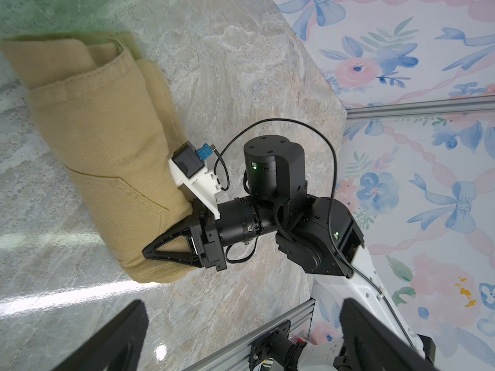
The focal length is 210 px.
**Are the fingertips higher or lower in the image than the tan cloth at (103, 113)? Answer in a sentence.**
The fingertips are lower in the image.

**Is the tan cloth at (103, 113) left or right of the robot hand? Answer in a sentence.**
Measured against the claw, the tan cloth at (103, 113) lies left.

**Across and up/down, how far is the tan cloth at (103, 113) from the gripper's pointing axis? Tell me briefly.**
It's 11.6 cm left and 6.3 cm up.

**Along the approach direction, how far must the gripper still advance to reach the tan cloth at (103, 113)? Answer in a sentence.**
The tan cloth at (103, 113) lies ahead of the gripper tips, along the gripper axis, by 11.6 cm.

